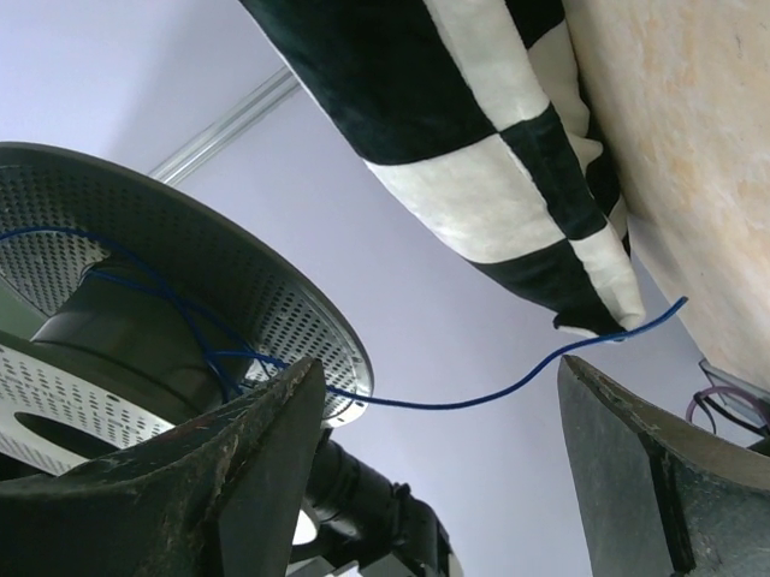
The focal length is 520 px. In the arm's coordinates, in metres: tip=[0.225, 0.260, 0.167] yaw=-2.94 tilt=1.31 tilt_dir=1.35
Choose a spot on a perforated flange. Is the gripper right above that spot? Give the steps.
Perforated flange: at (21, 185)
Where the gripper would land: right of the picture
Offset right in the picture ≈ -0.117 m
Offset up in the picture ≈ -0.060 m
Picture right, in the arm's axes = (cos(yaw), sin(yaw)) = (cos(-2.94), sin(-2.94)) = (-0.980, -0.200)
Picture up, in the arm's axes = (-sin(yaw), cos(yaw)) = (0.200, -0.980)
Move = offset right · picture right + offset up · picture up = -0.117 · (-0.980, -0.200) + (-0.060) · (0.200, -0.980) = (0.103, 0.082) m
Goal = tip + move = (0.225, 0.260) + (0.103, 0.082) = (0.328, 0.342) m
Length of the move = √(0.103² + 0.082²) = 0.132 m
Lined up (within 0.02 m)? 0.132 ≥ 0.02, so no
